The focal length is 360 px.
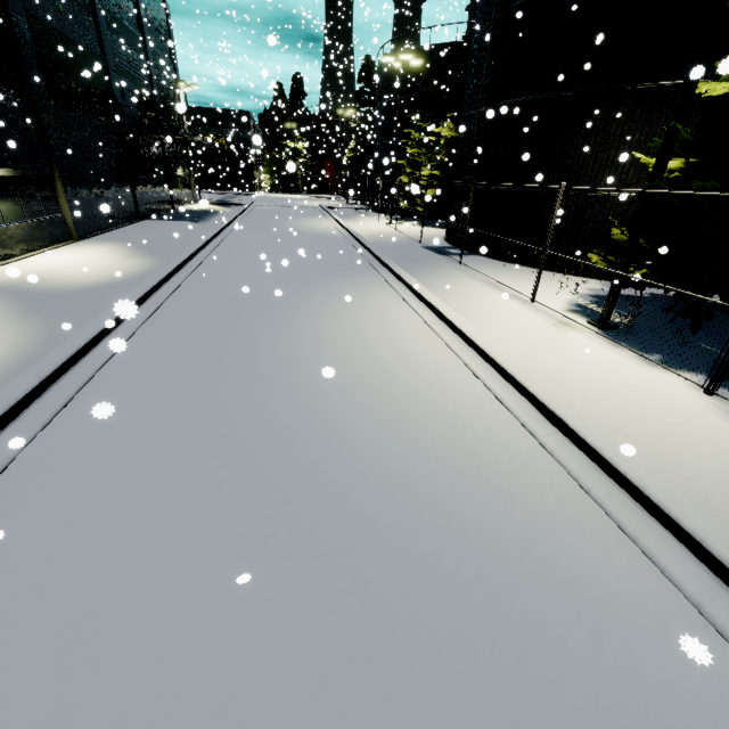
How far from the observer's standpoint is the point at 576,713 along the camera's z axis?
2445 mm

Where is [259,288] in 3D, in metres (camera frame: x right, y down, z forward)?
(-3.20, -2.30, 11.09)

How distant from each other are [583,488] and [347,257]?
1362 centimetres

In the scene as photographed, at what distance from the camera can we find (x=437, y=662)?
2.67m

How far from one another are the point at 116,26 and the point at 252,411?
28562 mm

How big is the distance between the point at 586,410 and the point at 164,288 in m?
10.7

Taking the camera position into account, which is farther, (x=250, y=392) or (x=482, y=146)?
(x=482, y=146)

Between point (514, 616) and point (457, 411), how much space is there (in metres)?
2.97

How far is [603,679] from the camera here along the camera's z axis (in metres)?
2.62

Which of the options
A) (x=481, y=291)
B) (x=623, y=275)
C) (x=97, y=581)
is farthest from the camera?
(x=481, y=291)

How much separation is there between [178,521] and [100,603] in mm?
834

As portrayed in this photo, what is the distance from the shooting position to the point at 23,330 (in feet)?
26.3

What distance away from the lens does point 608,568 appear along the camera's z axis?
3.39 m

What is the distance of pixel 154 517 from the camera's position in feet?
12.0

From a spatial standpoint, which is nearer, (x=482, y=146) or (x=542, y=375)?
(x=542, y=375)

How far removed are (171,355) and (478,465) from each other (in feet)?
18.8

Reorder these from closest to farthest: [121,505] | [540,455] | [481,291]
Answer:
[121,505] < [540,455] < [481,291]

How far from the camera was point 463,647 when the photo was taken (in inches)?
109

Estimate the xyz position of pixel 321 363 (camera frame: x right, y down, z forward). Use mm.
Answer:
(-801, -11, 6832)

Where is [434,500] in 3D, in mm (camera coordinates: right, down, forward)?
(771, 1498, 4012)

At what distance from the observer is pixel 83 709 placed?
235 centimetres

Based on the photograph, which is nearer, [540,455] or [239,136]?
[540,455]

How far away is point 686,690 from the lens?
2.58 m
